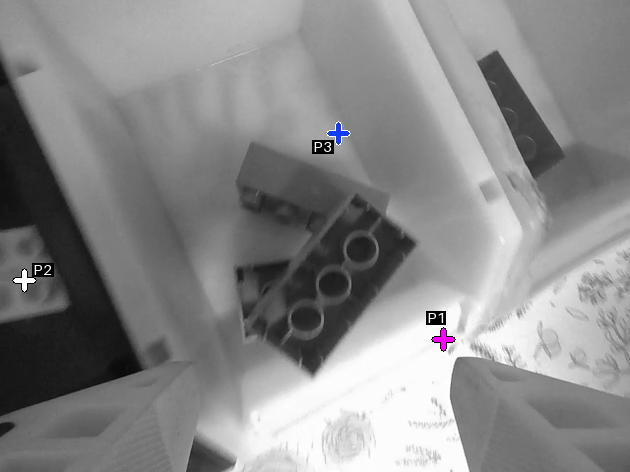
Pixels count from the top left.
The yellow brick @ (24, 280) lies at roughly 134 mm from the camera.
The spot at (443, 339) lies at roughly 164 mm from the camera.
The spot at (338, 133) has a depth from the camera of 196 mm.
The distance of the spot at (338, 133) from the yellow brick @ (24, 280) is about 147 mm.
